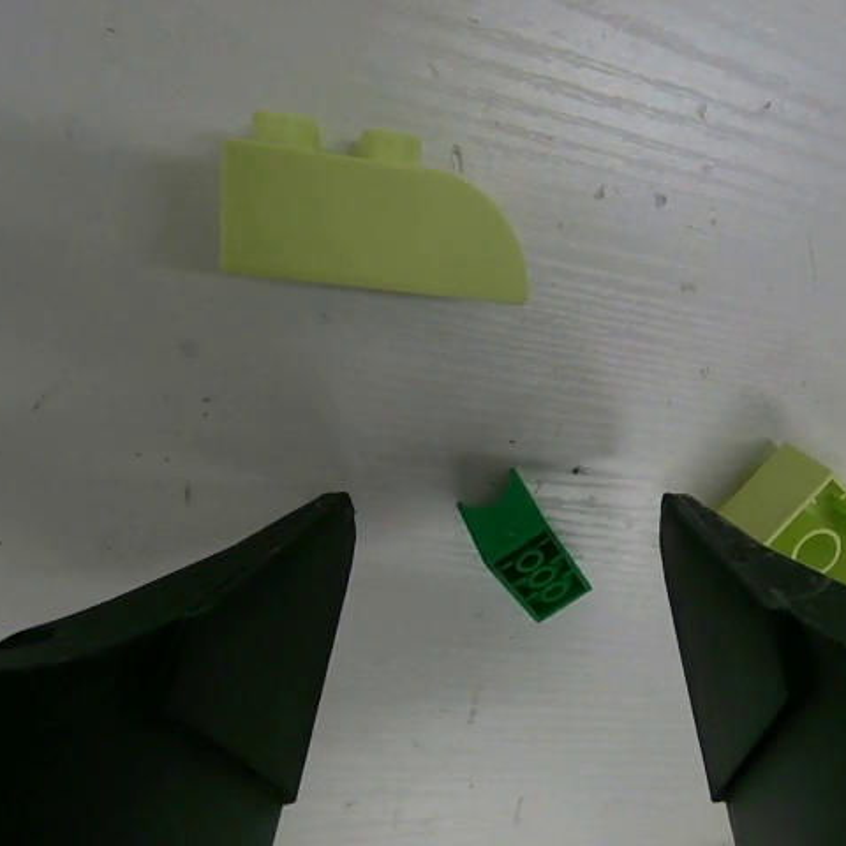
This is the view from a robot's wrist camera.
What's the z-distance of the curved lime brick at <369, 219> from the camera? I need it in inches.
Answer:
Roughly 4.1 inches.
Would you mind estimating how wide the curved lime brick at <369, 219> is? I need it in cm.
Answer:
It measures about 2.4 centimetres.
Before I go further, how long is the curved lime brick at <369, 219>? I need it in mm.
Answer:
42 millimetres end to end.
